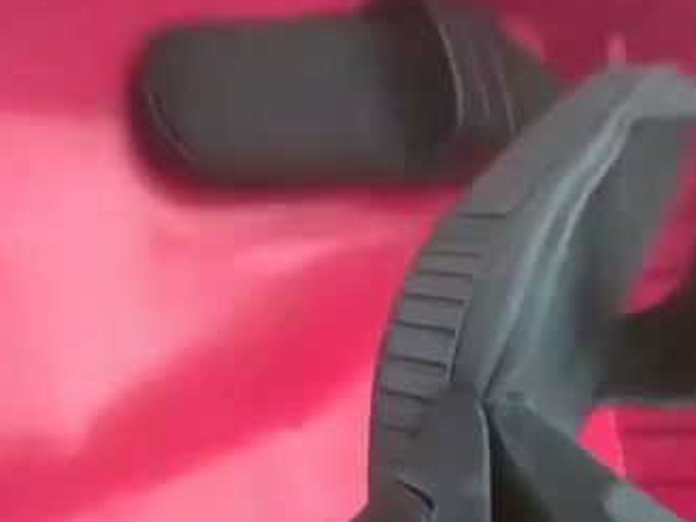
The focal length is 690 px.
The true width of the black slide at pixel [377, 96] is 3.9 in.
The bin at pixel [52, 339] and the black slide at pixel [377, 96] differ in depth, and the closer of them is the bin.
